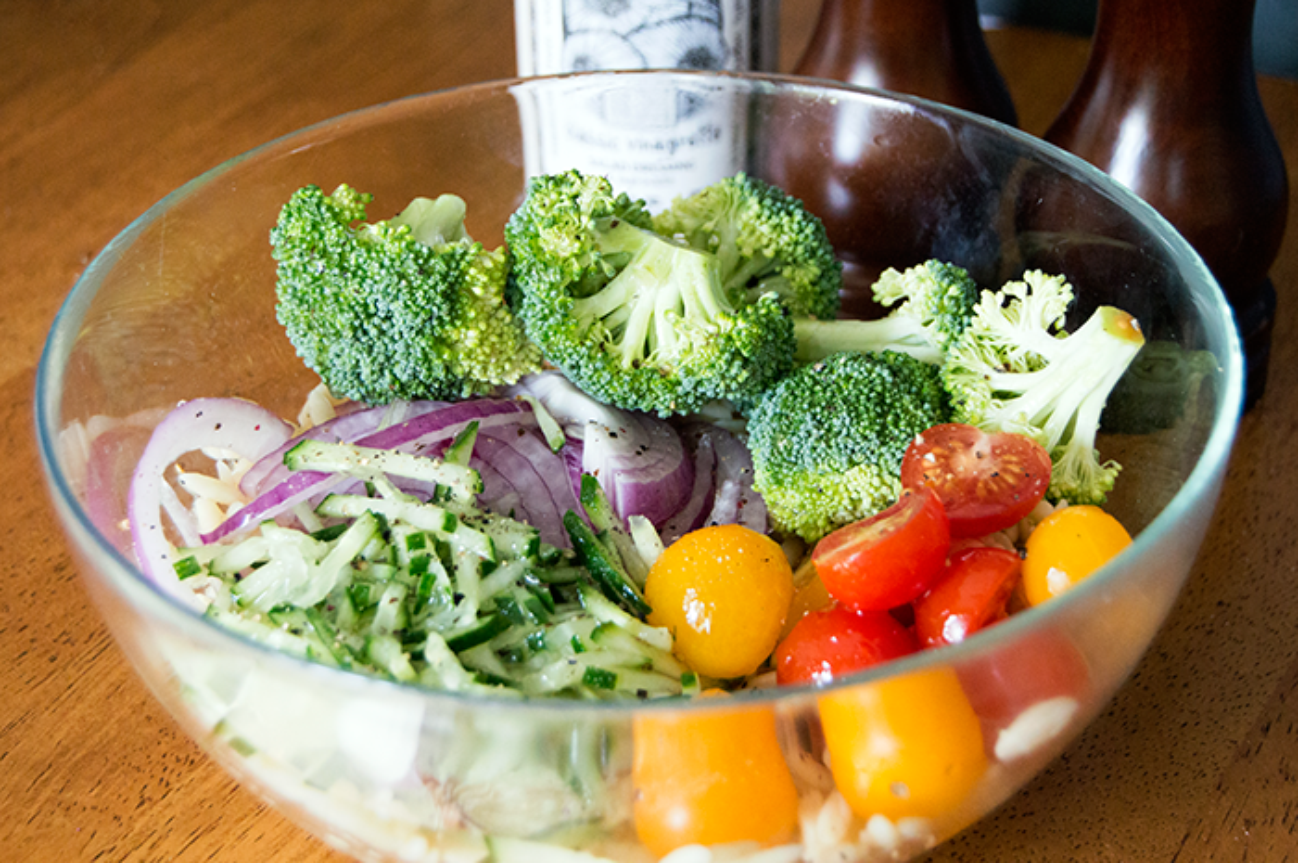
The red cherry tomato half at <978, 476> has a width of 2.9 centimetres.
The width across the yellow cherry tomato half at <711, 780> works out to 2.7 centimetres.
Measured end to end, the green vegetable piece at <635, 305> is approximately 6.6 centimetres.
The straight-line distance between the yellow cherry tomato half at <711, 780> and the red cherry tomato half at <978, 476> is 10.2 centimetres.
The depth of the red cherry tomato half at <978, 476> is 37.5 centimetres.
